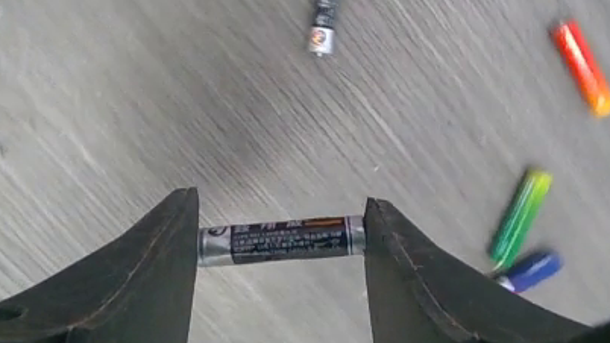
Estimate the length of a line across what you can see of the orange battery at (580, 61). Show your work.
Real size ≈ 4.4 cm
Edge pixels: (561, 24), (608, 114)
Size in the image = sqrt((608 - 561)^2 + (114 - 24)^2) = 102 px
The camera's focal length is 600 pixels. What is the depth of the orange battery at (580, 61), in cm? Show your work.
Distance from the camera = focal length * real size / size in the image = 600 * 4.4 / 102 = 25.9 cm
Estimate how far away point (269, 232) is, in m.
0.149
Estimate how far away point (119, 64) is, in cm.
21.5
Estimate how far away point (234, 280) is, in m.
0.235
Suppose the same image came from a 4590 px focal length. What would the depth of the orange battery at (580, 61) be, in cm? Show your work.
Distance from the camera = focal length * real size / size in the image = 4590 * 4.4 / 102 = 198.0 cm
